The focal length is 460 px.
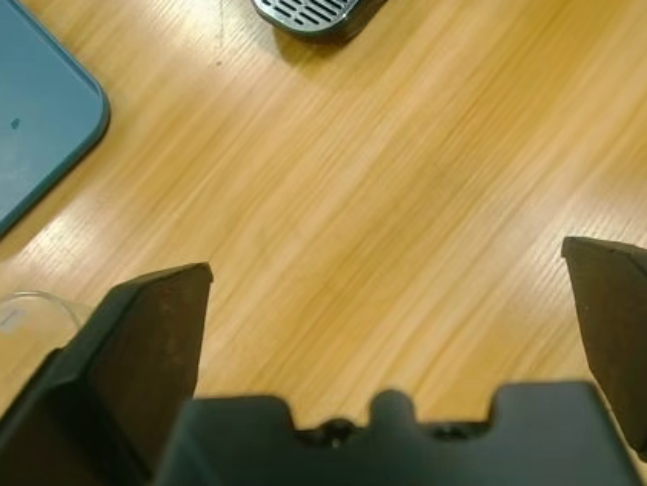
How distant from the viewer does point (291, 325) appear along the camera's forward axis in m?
0.30

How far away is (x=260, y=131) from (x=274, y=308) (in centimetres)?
13.1

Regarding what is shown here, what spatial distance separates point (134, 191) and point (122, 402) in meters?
0.30

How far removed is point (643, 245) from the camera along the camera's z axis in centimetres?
25.8

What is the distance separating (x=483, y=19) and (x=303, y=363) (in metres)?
0.27

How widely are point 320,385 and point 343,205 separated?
0.12 meters

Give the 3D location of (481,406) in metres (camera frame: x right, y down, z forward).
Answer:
(0.094, 0.098, 0.255)

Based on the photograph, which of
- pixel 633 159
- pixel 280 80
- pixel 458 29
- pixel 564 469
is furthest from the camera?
pixel 280 80

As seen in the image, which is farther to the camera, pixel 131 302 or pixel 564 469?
pixel 131 302

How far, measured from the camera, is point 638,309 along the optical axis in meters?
0.08

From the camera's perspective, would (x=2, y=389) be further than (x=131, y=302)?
Yes

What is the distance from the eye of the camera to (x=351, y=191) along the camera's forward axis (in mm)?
319

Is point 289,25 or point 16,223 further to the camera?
point 16,223

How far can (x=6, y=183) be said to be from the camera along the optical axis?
39.1 cm

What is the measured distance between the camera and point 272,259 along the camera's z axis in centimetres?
31.9

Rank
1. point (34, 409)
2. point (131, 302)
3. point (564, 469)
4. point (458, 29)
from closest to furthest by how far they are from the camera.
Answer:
point (564, 469), point (34, 409), point (131, 302), point (458, 29)

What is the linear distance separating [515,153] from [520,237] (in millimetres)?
59

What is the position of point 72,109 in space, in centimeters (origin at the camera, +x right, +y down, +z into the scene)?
(-19.1, -10.0, 39.6)

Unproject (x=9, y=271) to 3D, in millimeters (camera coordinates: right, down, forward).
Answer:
(-228, 23, 369)

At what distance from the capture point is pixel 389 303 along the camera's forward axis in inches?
11.36

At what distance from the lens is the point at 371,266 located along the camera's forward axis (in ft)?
0.98

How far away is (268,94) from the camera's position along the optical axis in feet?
1.18

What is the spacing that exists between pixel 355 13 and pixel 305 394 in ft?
0.85
